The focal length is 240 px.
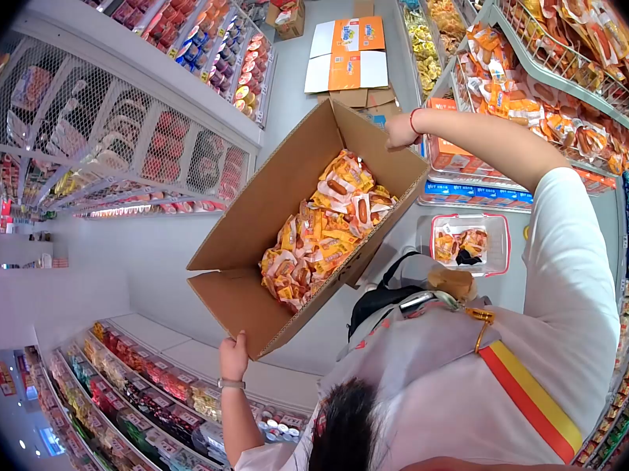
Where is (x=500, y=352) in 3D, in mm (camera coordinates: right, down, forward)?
(177, 112, 160)

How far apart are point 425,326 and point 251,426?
1.289 ft

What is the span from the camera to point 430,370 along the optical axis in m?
0.20

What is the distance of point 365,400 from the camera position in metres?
0.21

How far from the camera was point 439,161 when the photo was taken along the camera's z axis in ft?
2.46

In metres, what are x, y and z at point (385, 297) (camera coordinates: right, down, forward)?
(0.173, 0.152, 0.563)

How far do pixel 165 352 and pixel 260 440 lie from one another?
1617 millimetres

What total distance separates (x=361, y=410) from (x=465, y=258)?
4.180 feet

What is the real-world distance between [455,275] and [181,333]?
7.467 ft

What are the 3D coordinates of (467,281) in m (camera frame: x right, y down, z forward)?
(0.342, 0.102, 0.457)

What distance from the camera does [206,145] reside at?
1147 millimetres

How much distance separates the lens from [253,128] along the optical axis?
5.000ft

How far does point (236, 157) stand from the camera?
144.4 centimetres

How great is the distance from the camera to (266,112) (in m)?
1.61

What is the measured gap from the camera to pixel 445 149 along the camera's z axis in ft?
2.18

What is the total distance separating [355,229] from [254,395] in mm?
1157

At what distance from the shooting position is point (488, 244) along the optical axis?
1.14 meters

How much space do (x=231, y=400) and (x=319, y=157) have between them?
24.69 inches
